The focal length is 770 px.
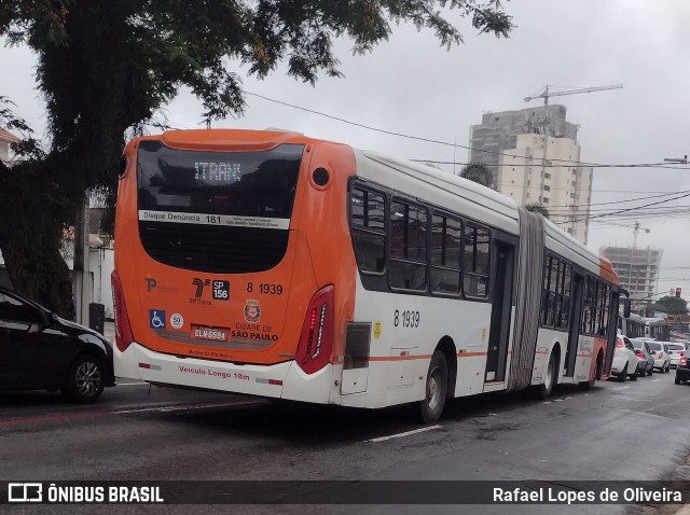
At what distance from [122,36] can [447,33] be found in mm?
6139

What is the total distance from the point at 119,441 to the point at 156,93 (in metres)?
9.57

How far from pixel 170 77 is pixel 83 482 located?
983 centimetres

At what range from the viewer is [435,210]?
33.0 feet

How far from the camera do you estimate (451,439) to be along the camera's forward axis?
9750 mm

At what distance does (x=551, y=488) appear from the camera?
7.59 metres

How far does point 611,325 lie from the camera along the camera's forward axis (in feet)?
69.9

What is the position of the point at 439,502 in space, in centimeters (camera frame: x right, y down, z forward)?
(81, 209, 656)

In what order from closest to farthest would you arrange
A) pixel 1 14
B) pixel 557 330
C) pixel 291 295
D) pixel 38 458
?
1. pixel 38 458
2. pixel 291 295
3. pixel 1 14
4. pixel 557 330

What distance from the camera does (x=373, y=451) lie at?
27.5 ft

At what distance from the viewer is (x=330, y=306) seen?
26.1 ft

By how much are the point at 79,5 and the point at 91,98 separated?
1782 mm

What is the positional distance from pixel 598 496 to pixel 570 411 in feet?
24.2

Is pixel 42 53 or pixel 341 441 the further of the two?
pixel 42 53

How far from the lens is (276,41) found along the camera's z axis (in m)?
15.3

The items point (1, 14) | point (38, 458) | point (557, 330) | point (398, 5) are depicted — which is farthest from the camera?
point (557, 330)

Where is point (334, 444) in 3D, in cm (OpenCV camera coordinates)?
(-11, 210, 862)

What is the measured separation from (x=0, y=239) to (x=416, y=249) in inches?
316

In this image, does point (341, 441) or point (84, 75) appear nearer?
point (341, 441)

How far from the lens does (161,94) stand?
1570 cm

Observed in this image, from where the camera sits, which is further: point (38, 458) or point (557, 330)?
point (557, 330)

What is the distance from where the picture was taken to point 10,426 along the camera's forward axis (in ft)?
26.7

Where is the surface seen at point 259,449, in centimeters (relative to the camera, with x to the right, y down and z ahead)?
(-88, 197, 787)
